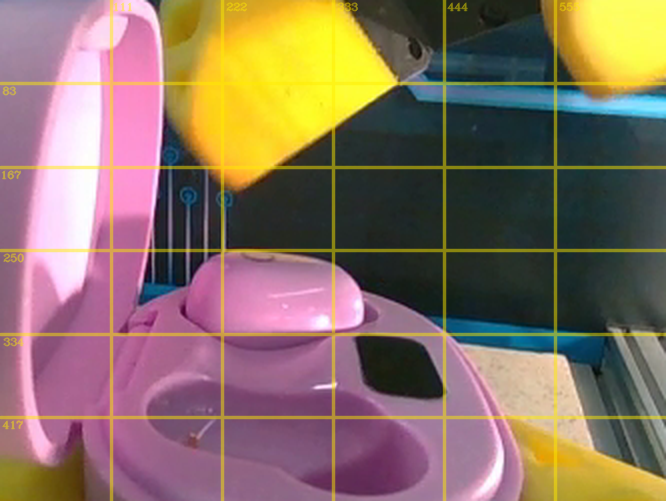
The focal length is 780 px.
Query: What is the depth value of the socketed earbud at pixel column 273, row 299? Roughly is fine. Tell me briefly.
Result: Its depth is about 9 centimetres.
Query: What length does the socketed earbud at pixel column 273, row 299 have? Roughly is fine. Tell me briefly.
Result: My estimate is 2 centimetres.
